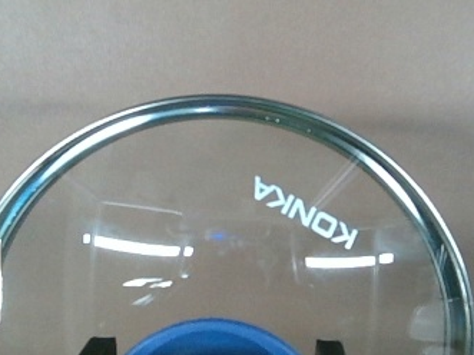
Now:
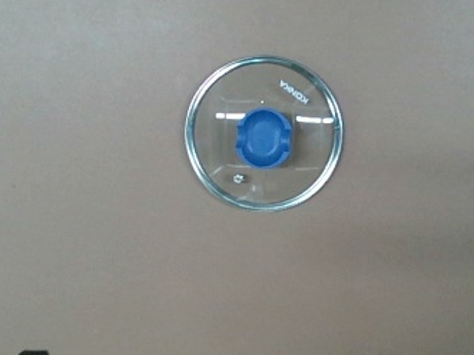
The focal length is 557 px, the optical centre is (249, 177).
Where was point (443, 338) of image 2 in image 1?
out of view
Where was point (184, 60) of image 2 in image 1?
[2, 158]
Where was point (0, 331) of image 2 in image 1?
out of view
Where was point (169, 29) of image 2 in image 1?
out of view
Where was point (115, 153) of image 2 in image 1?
out of view
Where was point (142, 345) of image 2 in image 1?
out of view
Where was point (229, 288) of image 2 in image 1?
out of view
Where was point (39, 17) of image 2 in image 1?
out of view
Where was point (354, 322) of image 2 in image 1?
out of view
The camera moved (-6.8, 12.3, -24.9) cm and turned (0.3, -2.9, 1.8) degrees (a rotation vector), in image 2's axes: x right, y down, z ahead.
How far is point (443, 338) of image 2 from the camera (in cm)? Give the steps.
Match in image 1: out of view, so can't triangulate
Estimated depth ≈ 65.3 cm
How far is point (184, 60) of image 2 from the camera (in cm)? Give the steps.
Match in image 1: (2, 158)
Lens distortion: small
With the camera's turn undone = (2, 158) rotated by (-0.3, 2.9, -1.8) degrees = (35, 168)
Parallax in x = 35 - 184 = -149 px
Pixels from centre = 35 - 249 = -214 px
Depth = (focal length × move right - pixels from centre × move ahead) / parallax = (557 × (-6.8) - (-214) × (-24.9)) / (-149) = (-3787.6 - 5328.6) / (-149) = -9116.2 / (-149) = 61.2 cm
